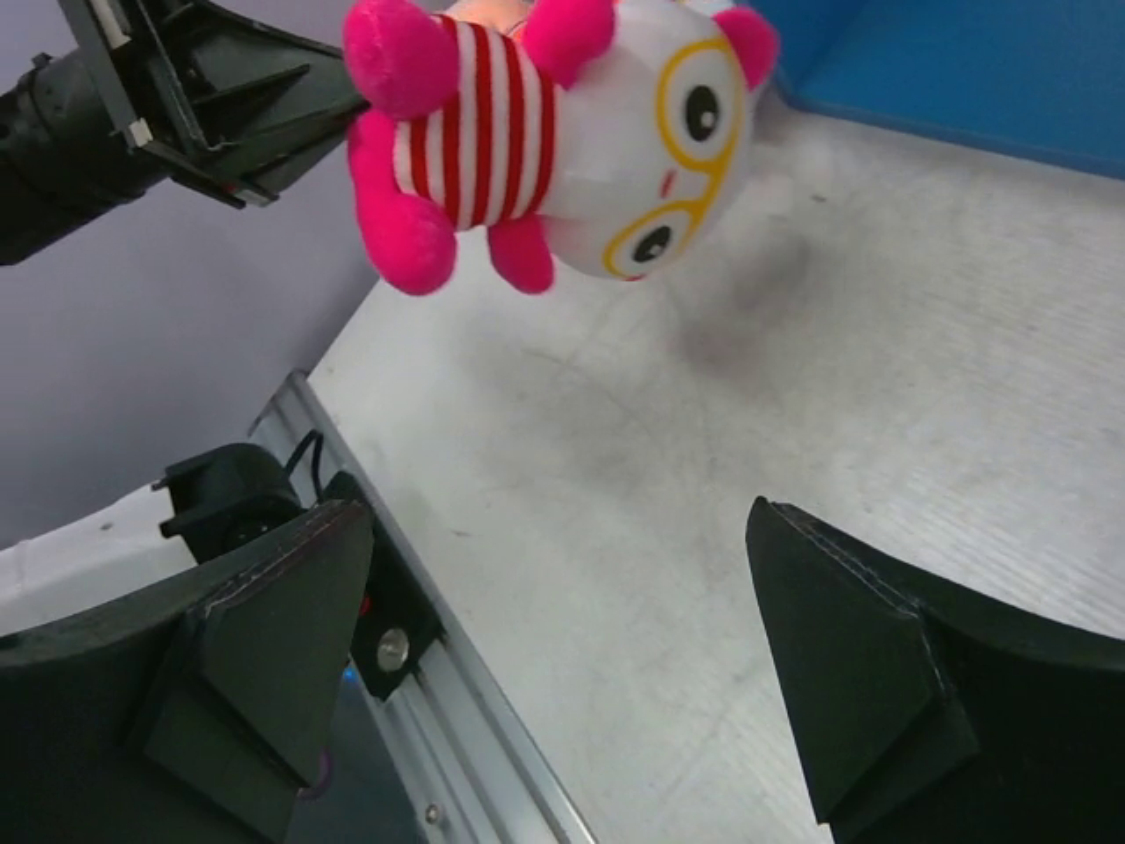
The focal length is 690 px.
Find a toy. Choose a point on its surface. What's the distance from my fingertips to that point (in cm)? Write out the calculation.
Where the fingertips would meet: at (545, 507), depth ≈ 14.9 cm
Toy: at (587, 139), depth ≈ 27.4 cm
Forward = object depth - fingertip depth = 27.4 - 14.9 = 12.5 cm
Right of the fingertips ≈ 1.4 cm
Down from the fingertips ≈ -13.0 cm
Straight-line distance = sqrt(forward^2 + right^2 + down^2) = sqrt(12.5^2 + 1.4^2 + (-13.0)^2) = 18.1 cm
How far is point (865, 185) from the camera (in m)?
0.390
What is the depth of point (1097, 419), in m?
0.278
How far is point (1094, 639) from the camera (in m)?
0.074
